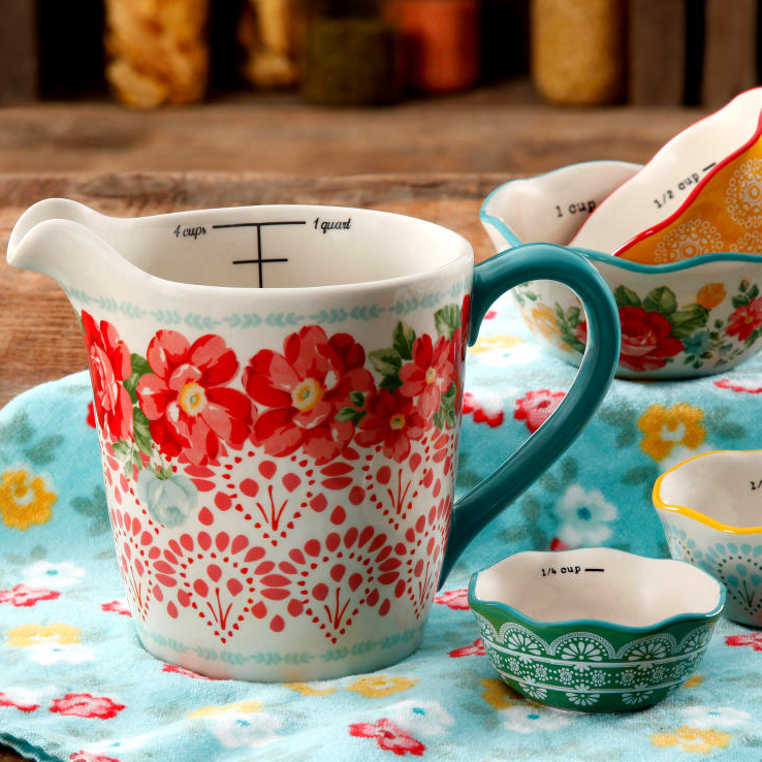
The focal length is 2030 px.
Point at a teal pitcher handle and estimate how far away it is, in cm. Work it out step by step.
Pixel: (574, 399)
Endpoints: (441, 584), (574, 253)
Span in the image = √((574 - 441)² + (584 - 253)²) = 357 px
Real span ≈ 12.1 cm
Distance from the camera = focal length × real span / span in the image = 2030 × 12.1 / 357 = 68.8 cm
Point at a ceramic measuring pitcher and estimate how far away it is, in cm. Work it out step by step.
Pixel: (292, 418)
Endpoints: (181, 212), (416, 645)
Span in the image = √((416 - 181)² + (645 - 212)²) = 493 px
Real span ≈ 15.9 cm
Distance from the camera = focal length × real span / span in the image = 2030 × 15.9 / 493 = 65.5 cm
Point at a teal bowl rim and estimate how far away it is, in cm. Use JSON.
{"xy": [664, 267], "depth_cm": 75.4}
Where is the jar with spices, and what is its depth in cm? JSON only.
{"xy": [437, 21], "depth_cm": 162.1}
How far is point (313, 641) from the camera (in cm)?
66.5
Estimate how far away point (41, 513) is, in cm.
77.5
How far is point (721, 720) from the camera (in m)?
0.644
